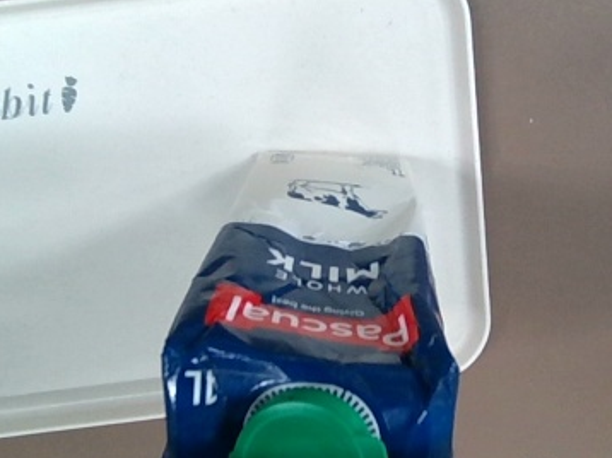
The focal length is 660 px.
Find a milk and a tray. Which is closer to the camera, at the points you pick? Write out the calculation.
Milk: at (306, 369), depth ≈ 15.3 cm
Tray: at (77, 252), depth ≈ 33.6 cm
Comparison: 15.3 < 33.6
Closer: milk
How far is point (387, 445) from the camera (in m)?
0.147
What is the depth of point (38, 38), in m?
0.305
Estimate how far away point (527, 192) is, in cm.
34.3
